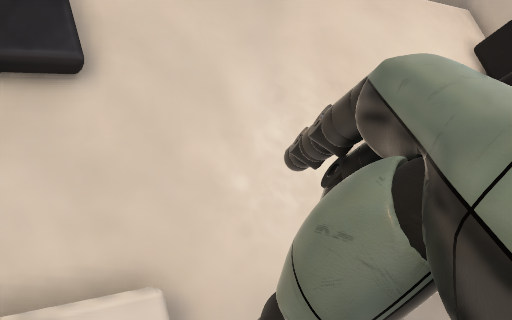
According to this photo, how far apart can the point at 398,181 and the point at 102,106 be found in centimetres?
45.5

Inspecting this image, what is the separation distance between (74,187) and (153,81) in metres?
0.173

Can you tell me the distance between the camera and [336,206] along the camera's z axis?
0.094 m

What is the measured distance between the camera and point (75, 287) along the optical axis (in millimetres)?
397

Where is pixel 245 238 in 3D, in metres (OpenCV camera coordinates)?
(-0.012, 0.089, 0.515)

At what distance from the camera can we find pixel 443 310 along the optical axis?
63.5cm

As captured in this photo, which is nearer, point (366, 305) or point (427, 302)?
point (366, 305)

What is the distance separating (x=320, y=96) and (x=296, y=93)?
4.9cm

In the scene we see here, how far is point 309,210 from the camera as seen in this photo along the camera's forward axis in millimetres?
587

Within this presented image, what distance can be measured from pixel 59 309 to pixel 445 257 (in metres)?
0.336

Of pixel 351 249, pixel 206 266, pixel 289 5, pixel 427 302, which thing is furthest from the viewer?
pixel 289 5

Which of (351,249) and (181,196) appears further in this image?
(181,196)

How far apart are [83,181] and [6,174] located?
2.63 inches

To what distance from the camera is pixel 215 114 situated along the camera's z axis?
0.578 meters

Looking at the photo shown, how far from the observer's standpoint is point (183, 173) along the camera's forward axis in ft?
1.676

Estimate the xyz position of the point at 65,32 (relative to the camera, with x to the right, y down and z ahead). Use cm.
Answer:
(-20.1, -13.5, 47.7)

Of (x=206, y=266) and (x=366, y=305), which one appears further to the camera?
(x=206, y=266)

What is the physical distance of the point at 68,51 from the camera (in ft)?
1.538

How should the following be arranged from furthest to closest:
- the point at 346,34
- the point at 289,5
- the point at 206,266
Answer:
the point at 346,34 → the point at 289,5 → the point at 206,266

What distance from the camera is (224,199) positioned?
524 millimetres

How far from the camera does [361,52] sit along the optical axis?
0.840 meters

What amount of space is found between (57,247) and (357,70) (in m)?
0.587

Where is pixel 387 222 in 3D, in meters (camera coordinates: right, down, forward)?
(0.025, 0.012, 0.085)
